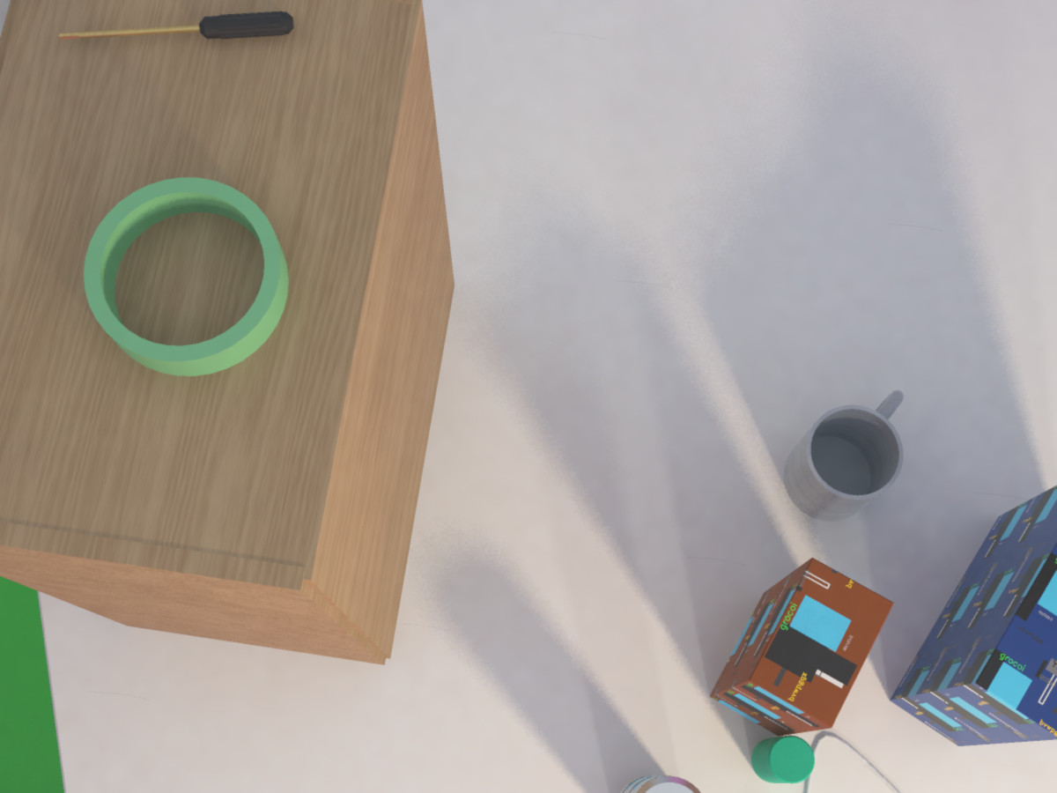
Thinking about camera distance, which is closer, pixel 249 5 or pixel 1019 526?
pixel 249 5

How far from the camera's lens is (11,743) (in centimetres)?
189.7

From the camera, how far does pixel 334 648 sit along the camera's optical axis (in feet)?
3.160

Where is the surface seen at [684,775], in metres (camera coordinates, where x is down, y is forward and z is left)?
(0.281, 1.032, -0.116)

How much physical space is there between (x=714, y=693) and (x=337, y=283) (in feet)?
1.632

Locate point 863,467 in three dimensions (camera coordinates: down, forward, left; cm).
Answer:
(5.6, 109.1, -26.3)

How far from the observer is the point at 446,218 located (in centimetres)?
99.1

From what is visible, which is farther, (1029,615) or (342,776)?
(342,776)

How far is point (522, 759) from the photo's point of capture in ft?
3.391

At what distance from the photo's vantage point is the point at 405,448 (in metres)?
0.946

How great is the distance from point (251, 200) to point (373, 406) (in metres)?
0.137

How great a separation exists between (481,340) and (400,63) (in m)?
0.435

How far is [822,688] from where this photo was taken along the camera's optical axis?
0.873 meters

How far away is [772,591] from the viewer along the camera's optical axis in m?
1.009

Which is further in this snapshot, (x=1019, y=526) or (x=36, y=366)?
(x=1019, y=526)

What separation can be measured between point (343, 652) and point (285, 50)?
0.452m

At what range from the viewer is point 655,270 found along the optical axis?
113.7cm
